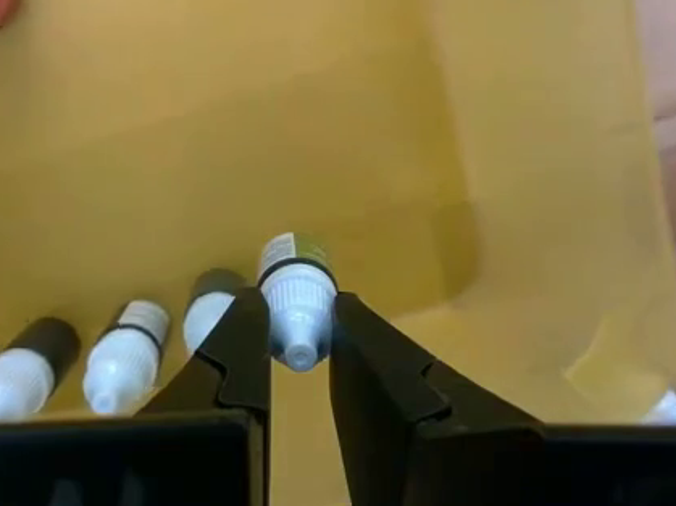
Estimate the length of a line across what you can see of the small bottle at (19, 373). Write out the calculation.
Real size ≈ 1.6 cm
Endpoints: (0, 354), (46, 400)
Apparent size = √((46 − 0)² + (400 − 354)²) = 65 px
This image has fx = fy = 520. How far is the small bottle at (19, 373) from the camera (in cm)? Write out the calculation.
Depth = focal length × real size / apparent size = 520 × 1.6 / 65 = 12.8 cm
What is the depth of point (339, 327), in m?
0.092
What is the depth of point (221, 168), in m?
0.159
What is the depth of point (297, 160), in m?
0.160
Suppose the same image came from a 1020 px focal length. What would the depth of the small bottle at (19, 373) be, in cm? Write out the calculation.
Depth = focal length × real size / apparent size = 1020 × 1.6 / 65 = 25.1 cm
